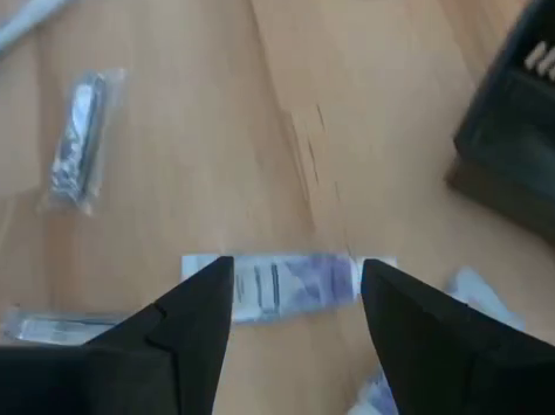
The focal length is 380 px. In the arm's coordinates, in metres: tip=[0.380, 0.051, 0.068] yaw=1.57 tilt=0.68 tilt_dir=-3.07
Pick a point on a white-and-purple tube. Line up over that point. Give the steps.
White-and-purple tube: pixel (285, 284)
Where the gripper would land: (301, 292)
Error right in the picture ≈ -0.007 m
Error up in the picture ≈ 0.004 m
Picture right, in the arm's axes = (cos(yaw), sin(yaw)) = (cos(1.57), sin(1.57)) = (0.001, 1.000)
Picture up, in the arm's axes = (-sin(yaw), cos(yaw)) = (-1.000, 0.001)
Move = error right · picture right + error up · picture up = -0.007 · (0.001, 1.000) + 0.004 · (-1.000, 0.001) = (-0.004, -0.007) m
Target = tip + move = (0.380, 0.051) + (-0.004, -0.007) = (0.376, 0.044) m
Length of the move = √((-0.004)² + (-0.007)²) = 0.008 m
Already lined up (within 0.02 m)? 0.008 < 0.02, so yes
